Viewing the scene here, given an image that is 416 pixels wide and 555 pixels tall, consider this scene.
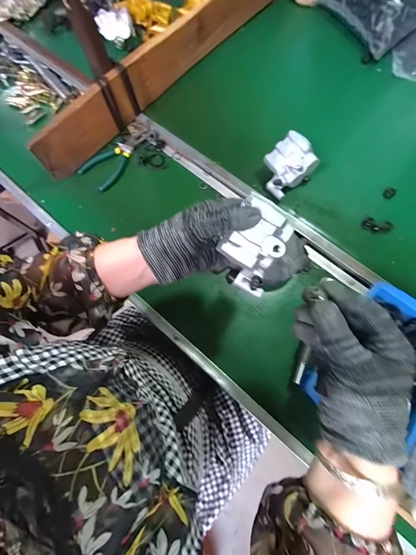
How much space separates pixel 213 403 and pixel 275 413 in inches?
5.67

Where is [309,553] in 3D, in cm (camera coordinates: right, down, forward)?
(8.1, 21.9, 19.4)

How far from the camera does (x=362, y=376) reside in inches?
7.24

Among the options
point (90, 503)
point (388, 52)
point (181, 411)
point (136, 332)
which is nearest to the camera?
point (90, 503)

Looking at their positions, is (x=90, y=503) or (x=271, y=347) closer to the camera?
(x=90, y=503)

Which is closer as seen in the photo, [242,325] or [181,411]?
[181,411]

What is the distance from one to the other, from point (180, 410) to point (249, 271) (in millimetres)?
236

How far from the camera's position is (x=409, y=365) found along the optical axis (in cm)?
18.9

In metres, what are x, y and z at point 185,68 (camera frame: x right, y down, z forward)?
(-0.051, -0.479, 0.562)

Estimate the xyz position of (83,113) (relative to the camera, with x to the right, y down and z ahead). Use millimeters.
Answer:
(-217, -288, 428)

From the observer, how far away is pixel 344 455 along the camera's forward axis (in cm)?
19.3

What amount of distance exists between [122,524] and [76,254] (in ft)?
0.75

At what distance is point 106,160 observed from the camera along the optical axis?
1.635ft

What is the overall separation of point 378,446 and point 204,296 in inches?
11.43

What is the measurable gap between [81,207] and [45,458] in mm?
420

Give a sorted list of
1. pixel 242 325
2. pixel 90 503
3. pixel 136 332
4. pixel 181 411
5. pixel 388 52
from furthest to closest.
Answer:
pixel 388 52
pixel 136 332
pixel 242 325
pixel 181 411
pixel 90 503

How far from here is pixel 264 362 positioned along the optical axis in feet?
1.26

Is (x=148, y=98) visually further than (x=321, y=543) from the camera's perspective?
Yes

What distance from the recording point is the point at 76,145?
0.45 meters

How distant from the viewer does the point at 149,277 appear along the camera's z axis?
262 mm

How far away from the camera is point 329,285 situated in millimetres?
214

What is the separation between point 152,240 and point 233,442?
405mm

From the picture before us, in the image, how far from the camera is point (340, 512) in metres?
0.19
